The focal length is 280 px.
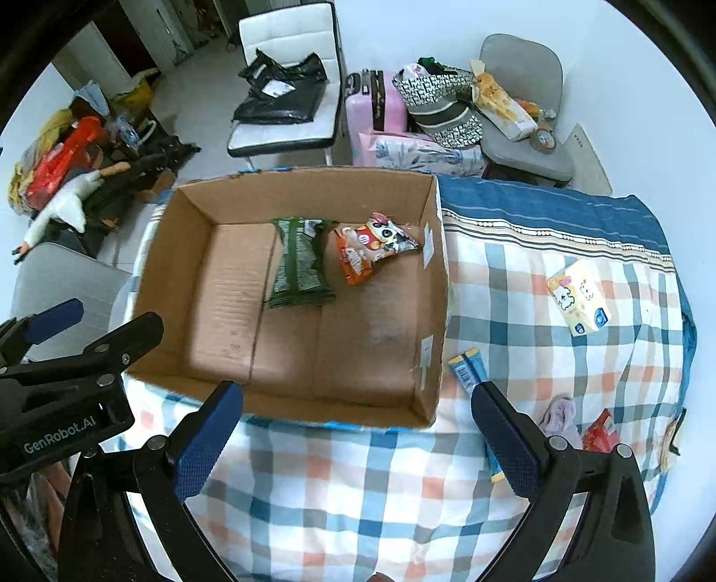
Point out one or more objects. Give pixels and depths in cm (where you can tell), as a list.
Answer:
- red wrapper (600,437)
- pale purple cloth (559,413): 26.3 cm
- blue packet (467,369): 30.2 cm
- cardboard box (436,278): 26.0 cm

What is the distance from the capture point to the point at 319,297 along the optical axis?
13.15 inches

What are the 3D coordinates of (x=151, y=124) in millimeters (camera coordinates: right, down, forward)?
(-1502, -1319, 1264)

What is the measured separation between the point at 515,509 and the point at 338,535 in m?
0.243

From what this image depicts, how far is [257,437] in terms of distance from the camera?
293 millimetres

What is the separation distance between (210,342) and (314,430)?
184 millimetres

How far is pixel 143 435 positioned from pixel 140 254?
0.323m

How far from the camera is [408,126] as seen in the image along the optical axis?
0.906m

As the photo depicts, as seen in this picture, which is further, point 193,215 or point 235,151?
point 235,151

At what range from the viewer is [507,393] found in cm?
30.0

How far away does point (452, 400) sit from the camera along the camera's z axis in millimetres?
302

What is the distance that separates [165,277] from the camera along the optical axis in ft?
0.983

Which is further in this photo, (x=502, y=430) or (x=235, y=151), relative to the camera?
(x=235, y=151)

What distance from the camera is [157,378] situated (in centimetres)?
25.8

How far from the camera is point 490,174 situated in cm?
88.3

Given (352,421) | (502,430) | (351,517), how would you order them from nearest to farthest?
(502,430) → (352,421) → (351,517)

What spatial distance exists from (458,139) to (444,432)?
0.958 m

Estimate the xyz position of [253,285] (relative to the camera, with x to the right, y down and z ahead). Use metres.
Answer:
(-0.139, -0.025, 0.356)
